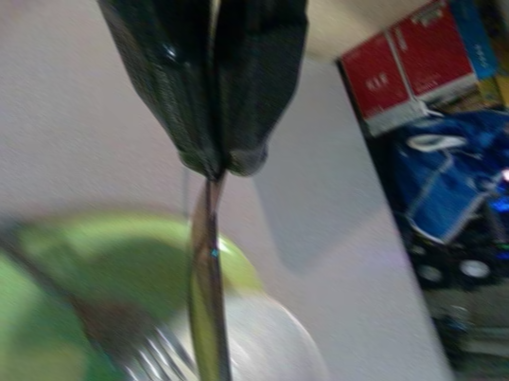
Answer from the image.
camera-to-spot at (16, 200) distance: 16.8 cm
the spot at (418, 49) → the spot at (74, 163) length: 63.8 cm
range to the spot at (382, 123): 67.6 cm
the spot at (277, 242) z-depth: 32.7 cm
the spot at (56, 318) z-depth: 16.2 cm
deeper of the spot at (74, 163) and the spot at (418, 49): The spot at (418, 49)
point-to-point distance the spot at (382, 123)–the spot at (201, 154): 67.7 cm
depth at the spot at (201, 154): 7.8 cm
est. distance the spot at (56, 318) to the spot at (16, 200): 6.5 cm
